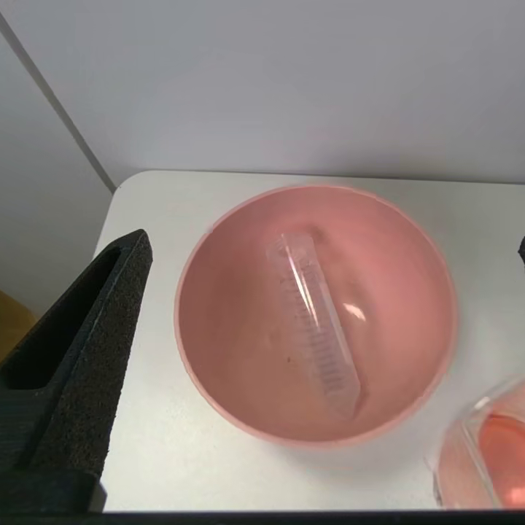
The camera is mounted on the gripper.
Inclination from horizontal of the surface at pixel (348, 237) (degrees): 58 degrees
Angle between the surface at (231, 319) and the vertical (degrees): 31 degrees
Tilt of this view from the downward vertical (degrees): 27 degrees
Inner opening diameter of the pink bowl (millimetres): 141 millimetres
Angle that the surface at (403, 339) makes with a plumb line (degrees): 30 degrees
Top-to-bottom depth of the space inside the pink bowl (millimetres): 66 millimetres
